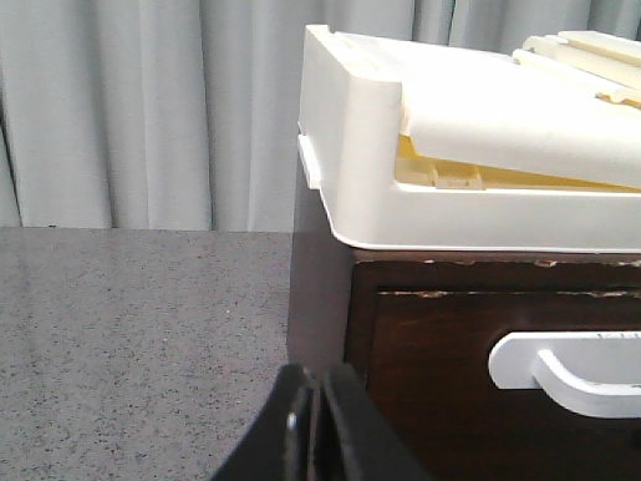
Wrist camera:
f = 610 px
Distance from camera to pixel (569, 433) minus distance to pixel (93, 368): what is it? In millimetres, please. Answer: -208 mm.
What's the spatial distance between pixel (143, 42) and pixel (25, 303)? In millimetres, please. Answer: 299 mm.
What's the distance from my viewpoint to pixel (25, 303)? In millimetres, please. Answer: 599 mm.
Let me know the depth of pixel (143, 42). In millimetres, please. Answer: 668 mm.
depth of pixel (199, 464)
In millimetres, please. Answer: 427 mm.
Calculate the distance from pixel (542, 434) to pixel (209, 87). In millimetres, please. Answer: 547 mm.
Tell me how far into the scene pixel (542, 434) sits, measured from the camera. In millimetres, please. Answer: 305 mm.
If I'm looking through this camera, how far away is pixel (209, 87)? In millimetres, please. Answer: 715 mm.
